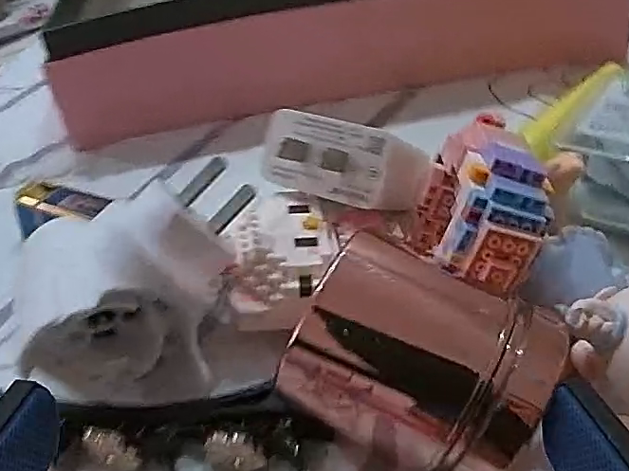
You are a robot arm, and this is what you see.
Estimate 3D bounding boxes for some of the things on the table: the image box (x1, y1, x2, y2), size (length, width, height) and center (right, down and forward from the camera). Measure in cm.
1. white cloth roll: [15, 218, 169, 397], [3.5, 3.4, 4.3], [-5.4, 2.3, 14.3] cm

